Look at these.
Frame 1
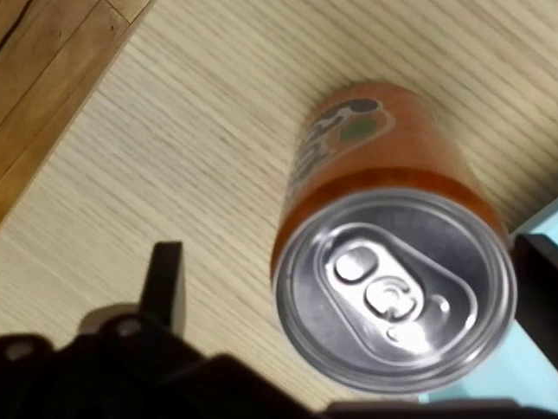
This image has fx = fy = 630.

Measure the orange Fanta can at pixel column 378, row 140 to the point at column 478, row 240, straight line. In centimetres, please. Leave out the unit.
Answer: 3.7
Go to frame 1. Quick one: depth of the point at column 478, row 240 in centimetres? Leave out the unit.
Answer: 13.8
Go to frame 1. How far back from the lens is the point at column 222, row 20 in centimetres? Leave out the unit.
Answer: 22.7
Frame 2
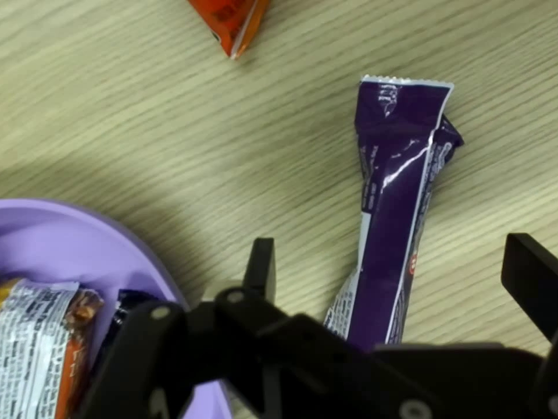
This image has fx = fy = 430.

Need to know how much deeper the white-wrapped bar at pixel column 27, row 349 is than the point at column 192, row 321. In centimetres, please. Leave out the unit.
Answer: 8.0
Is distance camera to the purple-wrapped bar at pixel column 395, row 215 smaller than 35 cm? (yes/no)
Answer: yes
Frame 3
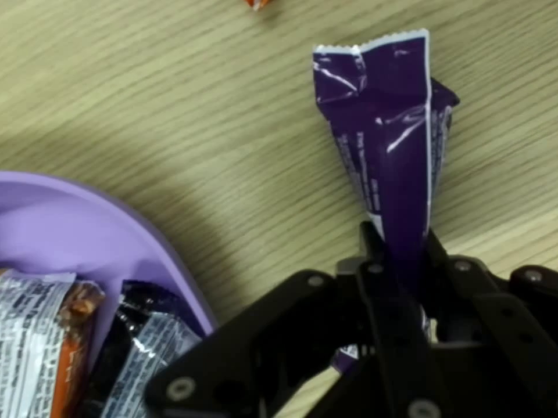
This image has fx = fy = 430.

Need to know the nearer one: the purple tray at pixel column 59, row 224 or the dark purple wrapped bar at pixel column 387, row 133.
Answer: dark purple wrapped bar
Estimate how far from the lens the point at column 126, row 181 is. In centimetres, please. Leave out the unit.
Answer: 18.3
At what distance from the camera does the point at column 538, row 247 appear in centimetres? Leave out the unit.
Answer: 18.4
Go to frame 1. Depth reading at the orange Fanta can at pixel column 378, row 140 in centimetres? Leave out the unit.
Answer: 16.1
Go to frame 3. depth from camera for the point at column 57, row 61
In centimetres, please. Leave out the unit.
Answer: 16.9
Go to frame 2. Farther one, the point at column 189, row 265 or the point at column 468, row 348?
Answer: point at column 189, row 265
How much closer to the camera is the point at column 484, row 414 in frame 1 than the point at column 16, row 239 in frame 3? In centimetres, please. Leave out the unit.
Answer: 8.9
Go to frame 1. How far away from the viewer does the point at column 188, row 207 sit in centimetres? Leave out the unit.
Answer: 25.4
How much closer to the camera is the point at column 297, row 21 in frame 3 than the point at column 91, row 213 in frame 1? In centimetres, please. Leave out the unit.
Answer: 9.7
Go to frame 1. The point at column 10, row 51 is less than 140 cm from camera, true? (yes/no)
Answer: yes
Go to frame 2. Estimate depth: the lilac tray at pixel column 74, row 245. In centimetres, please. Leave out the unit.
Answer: 21.3
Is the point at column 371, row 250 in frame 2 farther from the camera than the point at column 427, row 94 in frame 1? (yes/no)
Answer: no
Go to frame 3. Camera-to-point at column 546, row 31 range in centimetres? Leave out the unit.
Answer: 16.0
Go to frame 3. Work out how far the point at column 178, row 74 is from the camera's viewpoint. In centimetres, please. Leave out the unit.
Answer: 16.9
